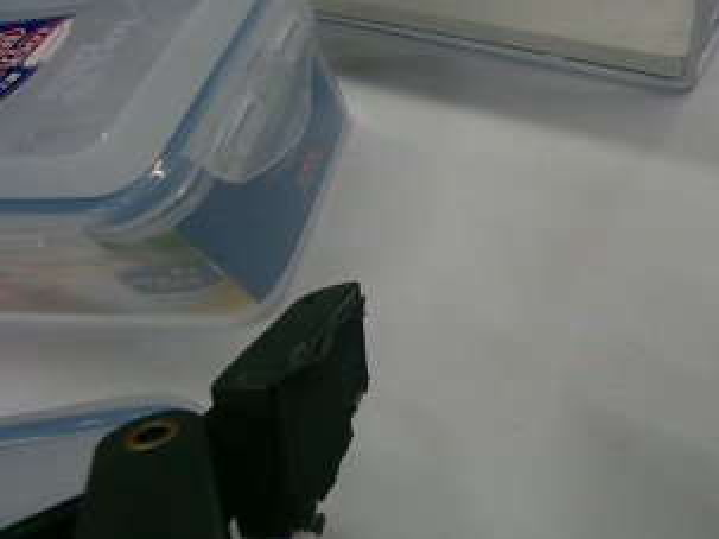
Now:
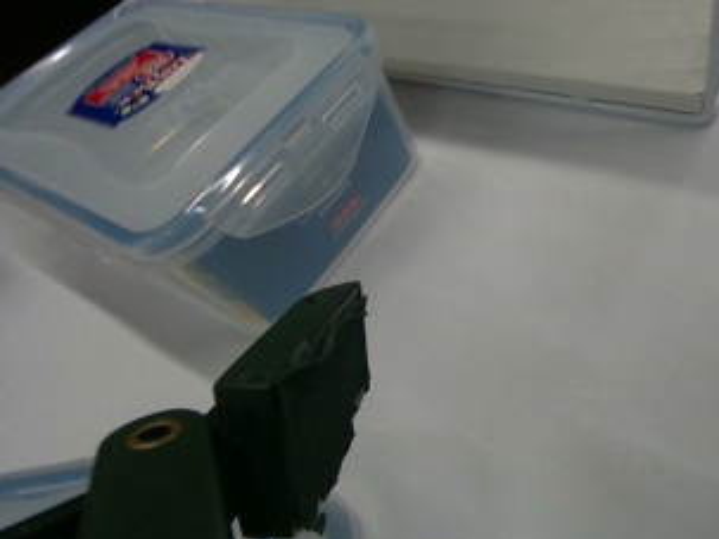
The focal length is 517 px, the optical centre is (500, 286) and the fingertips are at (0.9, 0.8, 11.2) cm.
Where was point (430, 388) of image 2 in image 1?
[397, 359]
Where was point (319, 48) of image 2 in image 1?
out of view
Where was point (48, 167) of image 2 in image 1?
out of view
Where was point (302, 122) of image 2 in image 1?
[257, 51]
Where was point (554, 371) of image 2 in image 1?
[531, 345]
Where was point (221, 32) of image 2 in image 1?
out of view
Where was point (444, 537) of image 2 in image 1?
[407, 513]
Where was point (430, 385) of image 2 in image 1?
[397, 356]
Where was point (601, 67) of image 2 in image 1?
[578, 23]
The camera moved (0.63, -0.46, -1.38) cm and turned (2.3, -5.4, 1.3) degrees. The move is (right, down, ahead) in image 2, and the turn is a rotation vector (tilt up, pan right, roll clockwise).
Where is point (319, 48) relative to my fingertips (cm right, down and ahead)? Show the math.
Same point in image 1: out of view, so can't triangulate
Depth ~ 19.8 cm
Right of the camera = (x - centre x) * depth / focal length = (319 - 500) * 19.8 / 517 = -6.9 cm
Down from the camera = (y - centre y) * depth / focal length = (48 - 286) * 19.8 / 517 = -9.1 cm
Offset = (right, down, depth) - fingertips = (-6.9, -9.1, 19.8) - (0.9, 0.8, 11.2) = (-7.8, -9.9, 8.6) cm
If I closed now, would that point be between the fingertips? no
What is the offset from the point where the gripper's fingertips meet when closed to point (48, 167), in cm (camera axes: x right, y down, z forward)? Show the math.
Same point in image 1: out of view, so can't triangulate
Depth ~ 20.0 cm
Right of the camera ~ -17.7 cm
Down from the camera ~ -4.7 cm
Offset = (right, down, depth) - fingertips = (-17.7, -4.7, 20.0) - (0.9, 0.8, 11.2) = (-18.6, -5.5, 8.8) cm
If I closed now, would that point be between the fingertips? no
